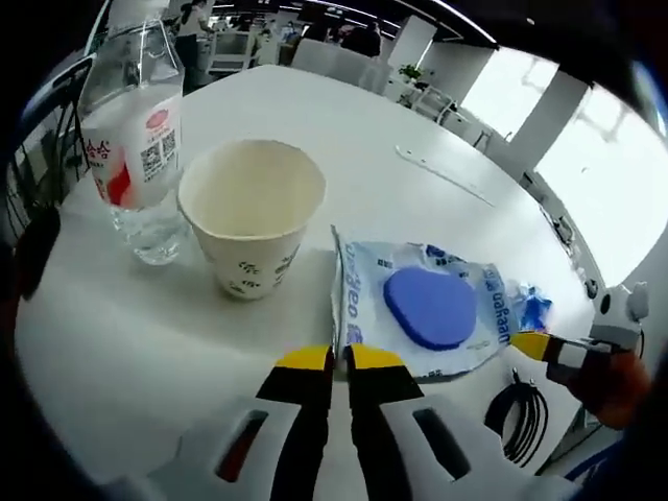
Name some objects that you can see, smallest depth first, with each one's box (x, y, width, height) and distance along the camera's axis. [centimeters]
blue oval sponge: [384, 267, 93, 84], 16.8 cm
white plastic strip: [396, 146, 99, 61], 40.5 cm
green potted plant: [399, 65, 24, 17], 249.5 cm

